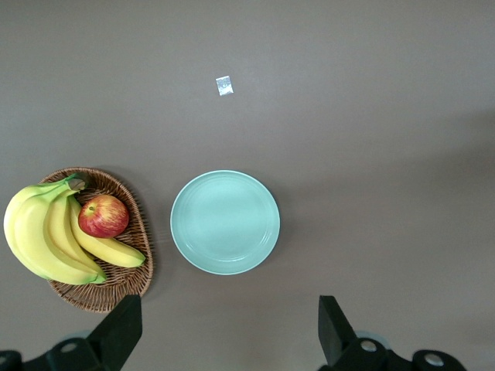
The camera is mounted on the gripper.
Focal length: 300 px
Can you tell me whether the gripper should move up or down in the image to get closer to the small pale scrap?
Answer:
Up
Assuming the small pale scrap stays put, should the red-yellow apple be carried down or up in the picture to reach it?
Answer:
Up
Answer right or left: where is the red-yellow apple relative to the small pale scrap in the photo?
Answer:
Left
